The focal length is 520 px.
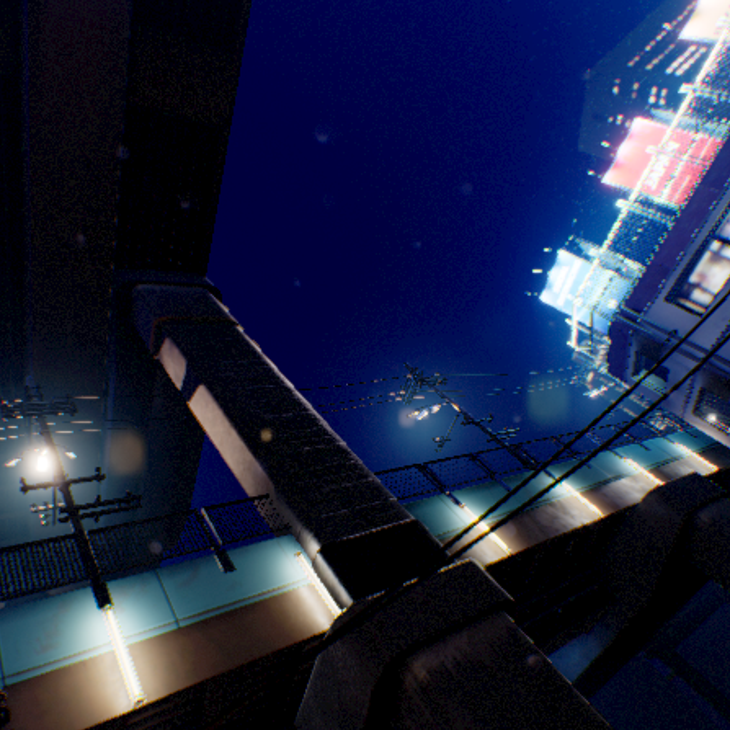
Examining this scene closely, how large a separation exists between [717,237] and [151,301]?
72.6 ft

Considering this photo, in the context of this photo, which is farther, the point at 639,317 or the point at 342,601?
the point at 639,317

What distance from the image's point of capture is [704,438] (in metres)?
27.3

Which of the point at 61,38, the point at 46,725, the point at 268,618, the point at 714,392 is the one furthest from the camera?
the point at 714,392

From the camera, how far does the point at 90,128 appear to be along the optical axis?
16462 mm

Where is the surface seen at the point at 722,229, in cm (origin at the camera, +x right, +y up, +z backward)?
(1383, 508, -2238)

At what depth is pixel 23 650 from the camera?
301 inches

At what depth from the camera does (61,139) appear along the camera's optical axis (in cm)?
1613

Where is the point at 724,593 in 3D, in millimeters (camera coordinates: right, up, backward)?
(30590, -19839, -45154)

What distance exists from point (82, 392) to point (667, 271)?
24.5 meters

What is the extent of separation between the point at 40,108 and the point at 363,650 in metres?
17.0

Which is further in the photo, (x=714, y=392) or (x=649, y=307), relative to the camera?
(x=649, y=307)

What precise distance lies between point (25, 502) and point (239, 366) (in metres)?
14.7

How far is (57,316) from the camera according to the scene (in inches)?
724

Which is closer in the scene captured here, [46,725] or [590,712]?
[46,725]

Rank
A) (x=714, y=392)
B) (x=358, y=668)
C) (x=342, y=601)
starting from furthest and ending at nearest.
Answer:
(x=714, y=392)
(x=342, y=601)
(x=358, y=668)

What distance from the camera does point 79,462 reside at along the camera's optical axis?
857 inches

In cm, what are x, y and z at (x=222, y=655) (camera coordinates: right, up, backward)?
(-260, -530, -876)

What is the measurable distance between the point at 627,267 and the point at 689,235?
2.53 meters

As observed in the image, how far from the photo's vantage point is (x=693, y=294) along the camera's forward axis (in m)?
23.0

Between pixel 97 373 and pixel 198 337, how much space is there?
5.67 meters

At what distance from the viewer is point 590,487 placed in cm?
1893

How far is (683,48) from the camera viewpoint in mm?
68722
